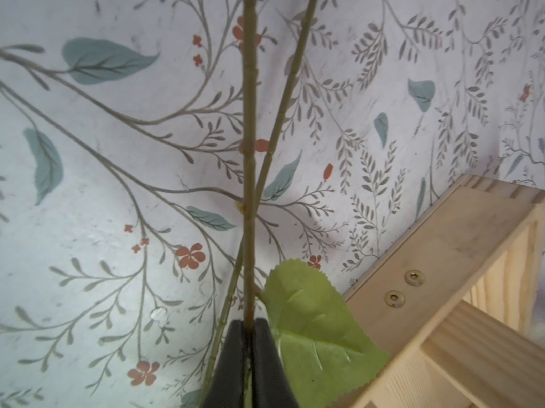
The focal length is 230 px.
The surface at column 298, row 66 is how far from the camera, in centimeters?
12.0
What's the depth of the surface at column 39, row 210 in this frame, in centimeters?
8.6
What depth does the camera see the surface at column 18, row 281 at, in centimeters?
9.0
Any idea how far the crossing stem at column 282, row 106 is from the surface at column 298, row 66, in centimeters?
2.0
